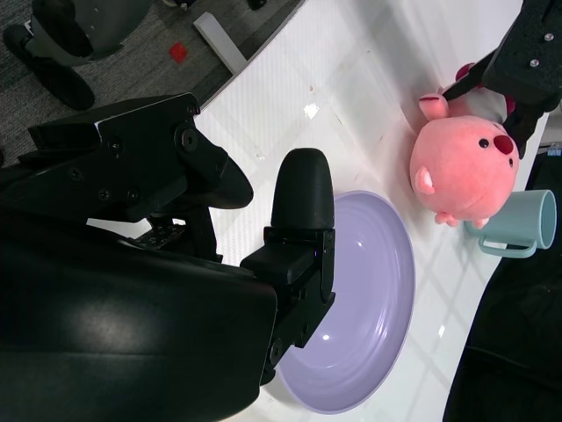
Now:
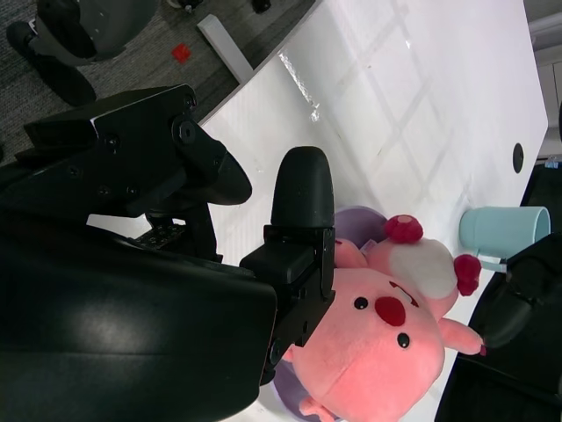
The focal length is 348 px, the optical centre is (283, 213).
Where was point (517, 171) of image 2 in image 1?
[520, 158]
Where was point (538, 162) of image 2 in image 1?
[540, 150]
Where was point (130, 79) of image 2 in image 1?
[128, 79]
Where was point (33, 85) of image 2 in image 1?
[32, 88]
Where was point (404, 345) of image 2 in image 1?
moved
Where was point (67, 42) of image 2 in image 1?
[63, 41]
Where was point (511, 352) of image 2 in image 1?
[520, 341]
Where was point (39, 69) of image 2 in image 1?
[36, 71]
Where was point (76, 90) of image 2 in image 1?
[75, 91]
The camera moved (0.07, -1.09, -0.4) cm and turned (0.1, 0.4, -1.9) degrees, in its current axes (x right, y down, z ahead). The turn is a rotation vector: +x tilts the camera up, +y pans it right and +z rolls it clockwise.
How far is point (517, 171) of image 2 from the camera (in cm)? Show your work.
Same point in image 1: (520, 158)
Lens distortion: small
Without the rotation = (520, 158) rotated by (-0.1, -0.4, 1.9) degrees = (518, 167)
Shift in y = 167 − 171 = -4 px, too small to triangulate
Estimated depth ≈ 69.7 cm
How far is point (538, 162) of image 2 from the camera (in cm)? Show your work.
Same point in image 1: (540, 150)
Lens distortion: small
Without the rotation = (540, 150) rotated by (-0.1, -0.4, 1.9) degrees = (538, 159)
Shift in y = 159 − 162 = -3 px, too small to triangulate
Estimated depth ≈ 108.8 cm
